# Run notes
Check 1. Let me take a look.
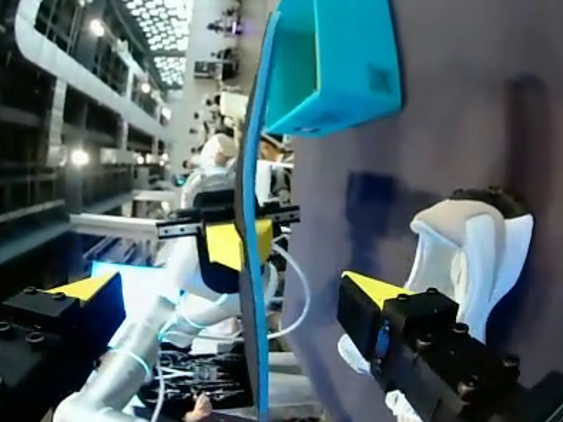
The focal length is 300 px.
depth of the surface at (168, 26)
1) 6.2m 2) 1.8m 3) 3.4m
1) 6.2m
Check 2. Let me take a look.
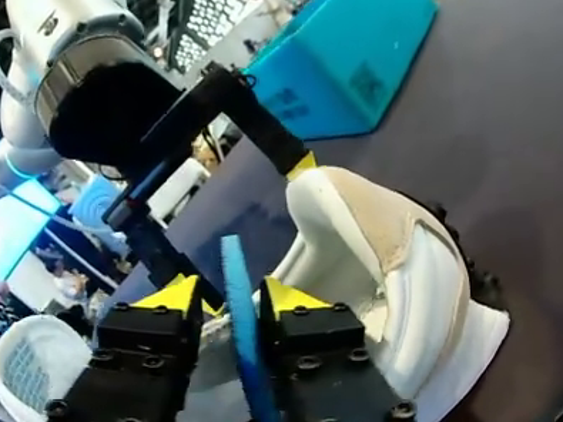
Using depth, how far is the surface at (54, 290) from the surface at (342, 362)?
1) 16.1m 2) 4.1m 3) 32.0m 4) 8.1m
2) 4.1m
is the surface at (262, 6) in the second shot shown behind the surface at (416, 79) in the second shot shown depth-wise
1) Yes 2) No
1) Yes
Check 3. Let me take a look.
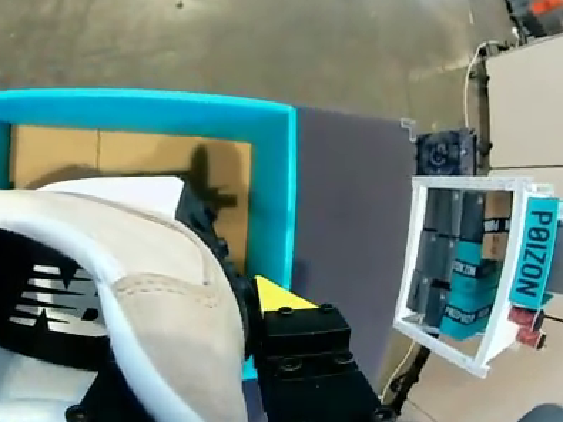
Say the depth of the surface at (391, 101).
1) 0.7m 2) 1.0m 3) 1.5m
3) 1.5m
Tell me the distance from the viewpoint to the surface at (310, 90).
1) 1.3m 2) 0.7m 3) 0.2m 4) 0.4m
1) 1.3m
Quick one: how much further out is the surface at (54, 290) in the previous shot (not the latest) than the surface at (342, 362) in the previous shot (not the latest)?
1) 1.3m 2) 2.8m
2) 2.8m
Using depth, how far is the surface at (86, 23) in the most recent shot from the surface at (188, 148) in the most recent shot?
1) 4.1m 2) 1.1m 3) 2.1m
2) 1.1m
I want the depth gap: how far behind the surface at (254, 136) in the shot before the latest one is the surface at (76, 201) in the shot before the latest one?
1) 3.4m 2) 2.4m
2) 2.4m
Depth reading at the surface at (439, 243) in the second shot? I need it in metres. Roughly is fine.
0.1m
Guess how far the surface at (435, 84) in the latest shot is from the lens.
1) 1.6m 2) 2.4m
1) 1.6m
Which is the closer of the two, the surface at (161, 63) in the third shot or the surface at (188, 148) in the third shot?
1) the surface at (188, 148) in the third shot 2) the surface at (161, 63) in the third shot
1) the surface at (188, 148) in the third shot
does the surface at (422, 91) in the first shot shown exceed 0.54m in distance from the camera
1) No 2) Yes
1) No
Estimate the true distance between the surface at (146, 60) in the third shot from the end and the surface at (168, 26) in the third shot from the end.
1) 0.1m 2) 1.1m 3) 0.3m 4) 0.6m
2) 1.1m
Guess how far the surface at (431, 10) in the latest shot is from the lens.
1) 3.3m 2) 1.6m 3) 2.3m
2) 1.6m
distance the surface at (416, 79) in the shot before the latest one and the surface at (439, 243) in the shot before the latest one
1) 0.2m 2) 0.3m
2) 0.3m
